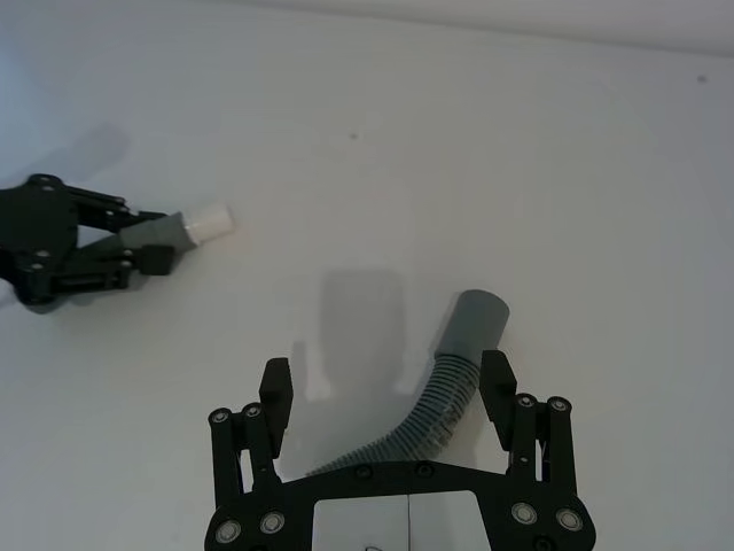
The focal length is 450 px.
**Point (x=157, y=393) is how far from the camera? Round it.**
about 26 cm

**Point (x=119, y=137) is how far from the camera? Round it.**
about 39 cm

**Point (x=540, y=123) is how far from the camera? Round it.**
about 34 cm

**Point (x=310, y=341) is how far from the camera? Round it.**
about 27 cm

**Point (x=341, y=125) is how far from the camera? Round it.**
about 37 cm

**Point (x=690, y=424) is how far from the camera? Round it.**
about 24 cm

